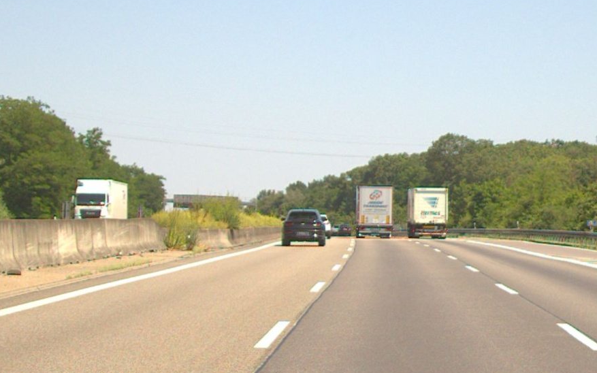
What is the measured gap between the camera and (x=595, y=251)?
76.4m

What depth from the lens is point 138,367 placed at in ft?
69.7

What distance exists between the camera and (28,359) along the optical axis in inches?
865

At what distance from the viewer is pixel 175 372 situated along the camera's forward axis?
20.4 m

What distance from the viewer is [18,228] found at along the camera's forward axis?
167 ft

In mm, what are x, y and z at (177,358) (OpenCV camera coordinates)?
(-1166, 1642, 22515)

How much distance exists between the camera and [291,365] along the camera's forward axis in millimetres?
21775

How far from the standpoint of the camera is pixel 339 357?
75.5ft

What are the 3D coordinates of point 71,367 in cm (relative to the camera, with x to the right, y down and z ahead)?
(-204, 162, 2108)

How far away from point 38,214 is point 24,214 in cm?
189

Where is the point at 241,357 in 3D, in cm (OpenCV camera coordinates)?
(-55, 165, 2268)

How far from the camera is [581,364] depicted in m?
22.2

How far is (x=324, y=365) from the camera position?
21.8 metres
